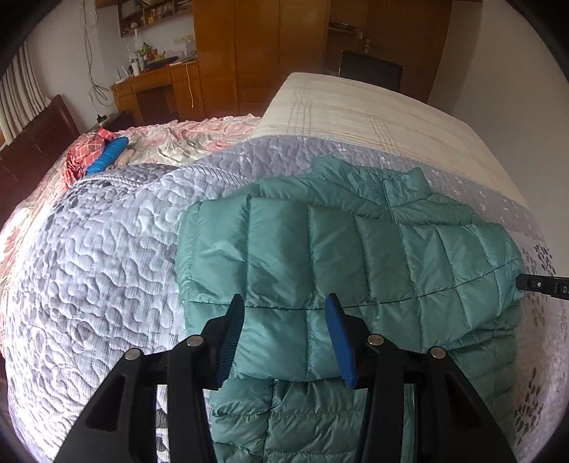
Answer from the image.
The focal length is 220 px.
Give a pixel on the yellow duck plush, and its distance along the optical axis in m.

Not in frame.

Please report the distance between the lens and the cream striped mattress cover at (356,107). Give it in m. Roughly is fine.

About 0.54 m.

